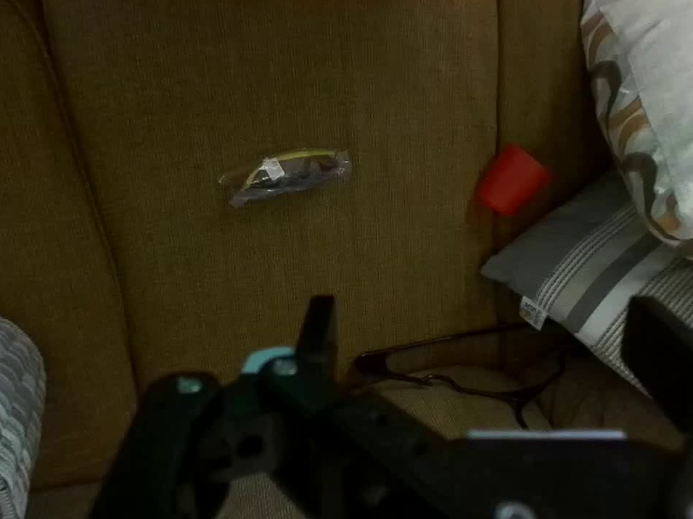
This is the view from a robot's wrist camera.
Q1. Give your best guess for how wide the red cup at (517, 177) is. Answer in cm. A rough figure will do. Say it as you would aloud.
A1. eight centimetres

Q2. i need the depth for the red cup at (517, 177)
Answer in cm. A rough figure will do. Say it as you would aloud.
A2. seventy-one centimetres

